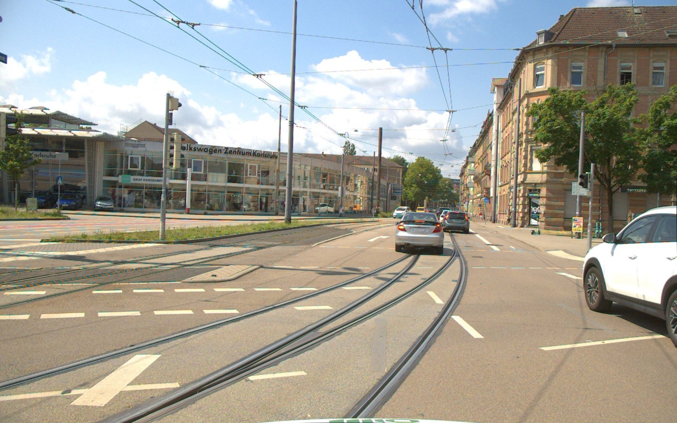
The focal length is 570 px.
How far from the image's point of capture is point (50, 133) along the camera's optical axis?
5531 centimetres

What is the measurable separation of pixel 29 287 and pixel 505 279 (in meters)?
9.28

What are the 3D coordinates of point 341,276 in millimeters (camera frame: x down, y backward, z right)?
(1384, -12069, -55)

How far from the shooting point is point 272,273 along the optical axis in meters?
12.0

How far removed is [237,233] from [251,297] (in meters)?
14.8

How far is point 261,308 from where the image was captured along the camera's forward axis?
8.24 m

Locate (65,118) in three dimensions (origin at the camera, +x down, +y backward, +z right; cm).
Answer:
(-1004, -6699, -3273)

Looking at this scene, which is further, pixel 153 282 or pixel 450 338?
pixel 153 282

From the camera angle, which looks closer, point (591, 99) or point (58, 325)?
point (58, 325)

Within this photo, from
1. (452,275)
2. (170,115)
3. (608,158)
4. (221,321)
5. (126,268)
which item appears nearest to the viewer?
(221,321)

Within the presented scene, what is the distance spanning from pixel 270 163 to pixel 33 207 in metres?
32.1

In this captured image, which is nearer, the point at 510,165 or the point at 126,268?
the point at 126,268

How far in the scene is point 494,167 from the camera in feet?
235

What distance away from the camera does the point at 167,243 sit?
59.3ft

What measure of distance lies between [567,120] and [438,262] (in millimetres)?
28323

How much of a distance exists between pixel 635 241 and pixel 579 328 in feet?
5.61

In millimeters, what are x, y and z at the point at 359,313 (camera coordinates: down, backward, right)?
(1421, -8040, 219)

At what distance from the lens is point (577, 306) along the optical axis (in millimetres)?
9137

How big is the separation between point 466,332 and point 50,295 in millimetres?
6228

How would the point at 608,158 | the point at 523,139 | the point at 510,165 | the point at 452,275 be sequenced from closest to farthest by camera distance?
the point at 452,275, the point at 608,158, the point at 523,139, the point at 510,165

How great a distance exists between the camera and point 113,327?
6.76 meters

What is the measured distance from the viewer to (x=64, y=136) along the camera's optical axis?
56455mm

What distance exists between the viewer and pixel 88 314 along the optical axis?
7.39 m
